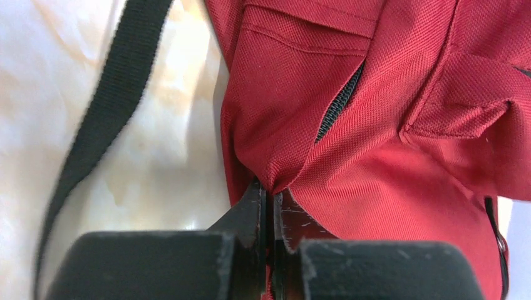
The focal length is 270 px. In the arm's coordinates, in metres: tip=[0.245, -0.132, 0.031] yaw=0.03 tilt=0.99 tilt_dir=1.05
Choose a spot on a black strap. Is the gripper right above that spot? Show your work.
Black strap: pixel (126, 72)
Where the gripper would land: (251, 180)
Error right in the image ≈ -0.066 m
Error up in the image ≈ 0.055 m
Image right, in the arm's axes = (cos(yaw), sin(yaw)) = (cos(0.03), sin(0.03)) = (1.000, 0.030)
Image up, in the arm's axes = (-sin(yaw), cos(yaw)) = (-0.030, 1.000)
Move = error right × image right + error up × image up = -0.066 × (1.000, 0.030) + 0.055 × (-0.030, 1.000) = (-0.068, 0.053) m
Goal = tip + move = (0.245, -0.132) + (-0.068, 0.053) = (0.177, -0.079) m
Distance to move = √((-0.068)² + 0.053²) = 0.086 m
Lined up (within 0.02 m)? 0.086 ≥ 0.02, so no
